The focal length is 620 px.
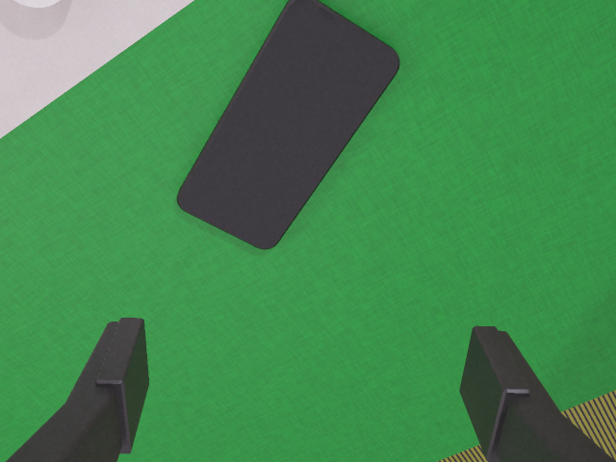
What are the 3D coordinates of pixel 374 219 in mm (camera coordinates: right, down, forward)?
(43, -7, 399)

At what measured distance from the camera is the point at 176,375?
45.9 centimetres

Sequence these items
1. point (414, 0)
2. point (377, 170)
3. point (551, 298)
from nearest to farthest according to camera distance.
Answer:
point (414, 0), point (377, 170), point (551, 298)

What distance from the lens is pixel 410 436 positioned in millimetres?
502

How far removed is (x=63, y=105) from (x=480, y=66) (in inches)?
9.42

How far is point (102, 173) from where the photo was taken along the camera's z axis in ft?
1.226

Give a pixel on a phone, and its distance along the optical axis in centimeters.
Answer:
(287, 122), 35.5 centimeters

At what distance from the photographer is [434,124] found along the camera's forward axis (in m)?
0.369

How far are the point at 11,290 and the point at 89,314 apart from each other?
0.179ft

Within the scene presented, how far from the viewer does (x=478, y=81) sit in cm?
35.7

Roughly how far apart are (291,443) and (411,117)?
28.3cm

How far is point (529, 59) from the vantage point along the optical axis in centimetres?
35.2

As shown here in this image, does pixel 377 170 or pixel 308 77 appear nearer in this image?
pixel 308 77

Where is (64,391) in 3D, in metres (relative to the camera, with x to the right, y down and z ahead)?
(-0.186, 0.122, 0.462)

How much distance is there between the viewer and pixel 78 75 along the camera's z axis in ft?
1.123

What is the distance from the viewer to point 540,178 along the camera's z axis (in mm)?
390

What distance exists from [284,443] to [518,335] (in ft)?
0.660
